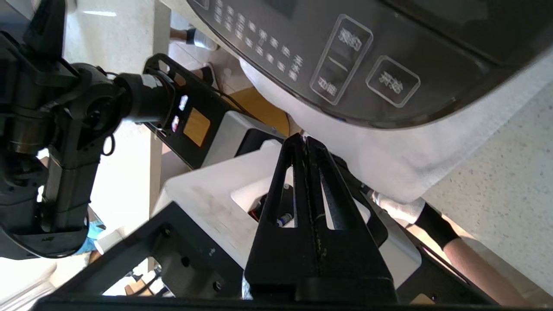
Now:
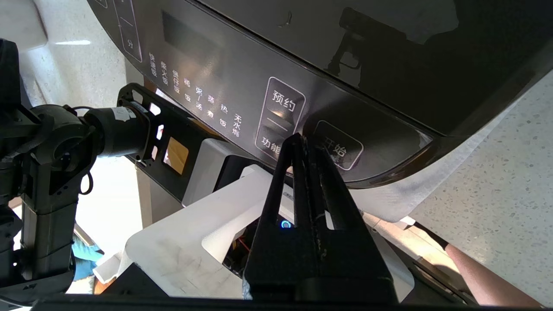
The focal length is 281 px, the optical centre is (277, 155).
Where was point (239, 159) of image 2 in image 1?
[260, 133]
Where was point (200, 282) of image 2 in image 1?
[231, 226]
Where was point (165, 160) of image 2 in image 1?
[184, 131]
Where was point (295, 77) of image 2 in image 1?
[367, 14]
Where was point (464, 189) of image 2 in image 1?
[479, 172]
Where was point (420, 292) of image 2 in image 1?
[426, 270]
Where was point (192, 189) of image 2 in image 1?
[210, 160]
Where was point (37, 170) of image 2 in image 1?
[68, 125]
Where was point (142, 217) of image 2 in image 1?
[151, 191]
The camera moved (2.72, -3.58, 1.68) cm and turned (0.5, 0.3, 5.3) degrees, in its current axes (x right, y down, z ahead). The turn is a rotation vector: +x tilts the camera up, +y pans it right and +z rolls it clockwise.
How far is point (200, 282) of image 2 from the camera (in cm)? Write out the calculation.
In image 1: (231, 226)
Lens distortion: small
Without the rotation = (231, 226) rotated by (-0.5, -0.3, -5.3) degrees = (236, 233)
Disparity in y = 233 - 282 = -49 px
Pixels from centre = 233 - 155 = 78 px
Depth = (focal length × move down - pixels from centre × move ahead) / disparity = (281 × (-3.58) - 78 × 1.68) / (-49) = (-1005.98 - 131.04) / (-49) = -1137.02 / (-49) = 23.2 cm
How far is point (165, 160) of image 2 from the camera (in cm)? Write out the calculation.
In image 1: (184, 131)
Lens distortion: small
Without the rotation = (184, 131) rotated by (-0.5, -0.3, -5.3) degrees = (181, 142)
Disparity in y = 142 - 160 = -18 px
Pixels from centre = 142 - 155 = -13 px
Depth = (focal length × move down - pixels from centre × move ahead) / disparity = (281 × (-3.58) - (-13) × 1.68) / (-18) = (-1005.98 - (-21.84)) / (-18) = -984.14 / (-18) = 54.7 cm
